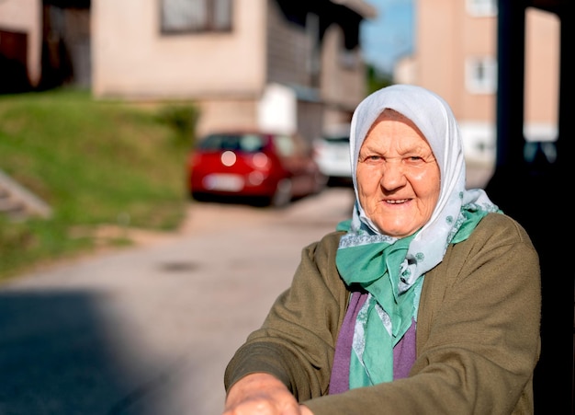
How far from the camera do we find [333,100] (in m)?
28.6

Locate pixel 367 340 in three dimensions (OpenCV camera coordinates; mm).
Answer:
(200, 329, 2039)

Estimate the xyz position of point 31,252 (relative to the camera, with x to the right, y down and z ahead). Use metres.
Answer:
(-3.18, 0.56, 10.20)

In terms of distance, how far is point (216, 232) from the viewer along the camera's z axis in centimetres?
1314

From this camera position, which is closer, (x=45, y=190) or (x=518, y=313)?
(x=518, y=313)

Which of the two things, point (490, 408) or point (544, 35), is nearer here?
point (490, 408)

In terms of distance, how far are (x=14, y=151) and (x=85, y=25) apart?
41.6 ft

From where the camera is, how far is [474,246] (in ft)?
6.63

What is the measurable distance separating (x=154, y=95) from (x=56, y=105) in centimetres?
449

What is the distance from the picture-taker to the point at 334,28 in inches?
1140

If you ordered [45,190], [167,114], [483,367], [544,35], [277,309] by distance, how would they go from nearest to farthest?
[483,367], [277,309], [45,190], [167,114], [544,35]

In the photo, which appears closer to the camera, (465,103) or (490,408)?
(490,408)

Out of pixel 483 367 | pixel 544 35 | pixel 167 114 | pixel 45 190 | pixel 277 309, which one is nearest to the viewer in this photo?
pixel 483 367

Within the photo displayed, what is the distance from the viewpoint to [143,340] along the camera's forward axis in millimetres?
6445

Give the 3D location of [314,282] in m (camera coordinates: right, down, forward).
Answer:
(0.07, 0.20, 2.17)

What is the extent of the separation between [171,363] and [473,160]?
21.5m

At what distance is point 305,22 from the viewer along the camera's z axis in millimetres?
25859

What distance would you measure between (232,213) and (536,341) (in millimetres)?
13572

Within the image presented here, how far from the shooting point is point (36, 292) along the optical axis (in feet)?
27.0

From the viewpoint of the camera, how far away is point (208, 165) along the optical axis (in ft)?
53.0

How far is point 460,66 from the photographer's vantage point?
90.1 ft

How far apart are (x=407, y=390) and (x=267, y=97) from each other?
20715 mm
